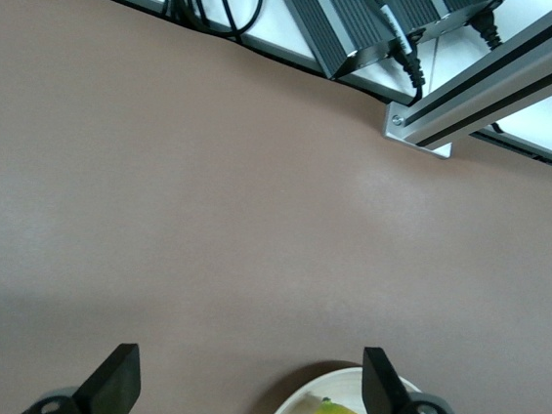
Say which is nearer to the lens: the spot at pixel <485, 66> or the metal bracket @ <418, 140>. Between the spot at pixel <485, 66> and the metal bracket @ <418, 140>, the lens is nearest to the spot at pixel <485, 66>.
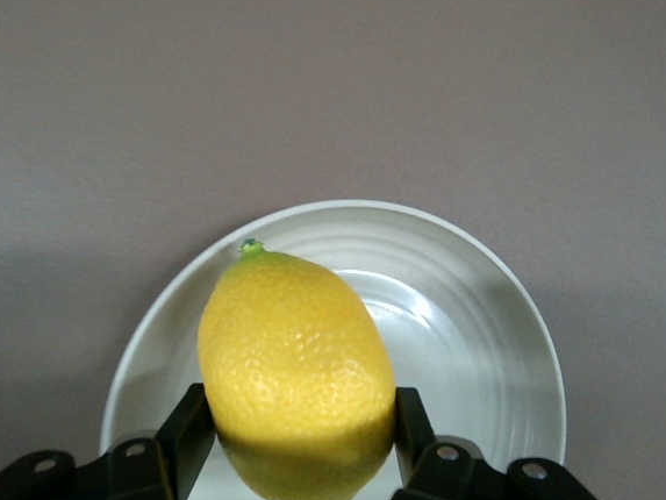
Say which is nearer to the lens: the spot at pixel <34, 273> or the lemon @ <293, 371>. Between the spot at pixel <34, 273> and the lemon @ <293, 371>, the lens is nearest to the lemon @ <293, 371>.
